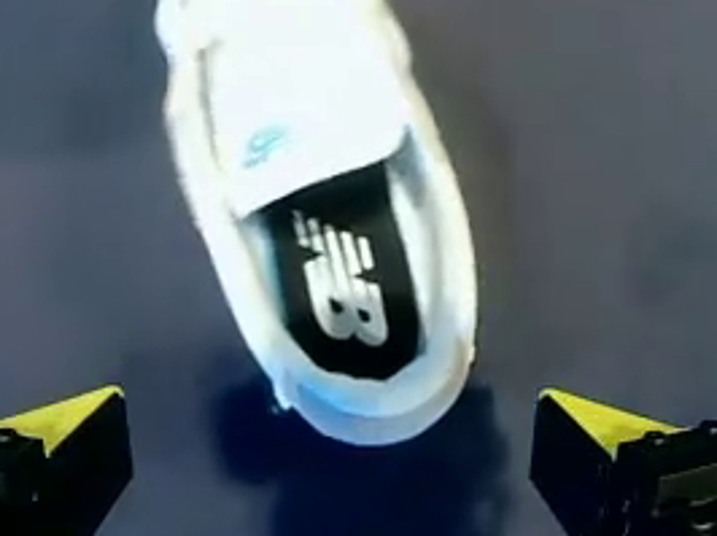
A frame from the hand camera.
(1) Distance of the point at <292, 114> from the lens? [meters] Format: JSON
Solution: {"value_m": 0.174}
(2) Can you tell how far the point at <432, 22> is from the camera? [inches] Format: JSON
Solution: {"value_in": 11.1}
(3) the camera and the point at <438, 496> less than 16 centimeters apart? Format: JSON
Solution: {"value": false}
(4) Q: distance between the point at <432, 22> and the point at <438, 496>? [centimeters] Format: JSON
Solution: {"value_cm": 24.6}
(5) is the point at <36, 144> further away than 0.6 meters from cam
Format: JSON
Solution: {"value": false}
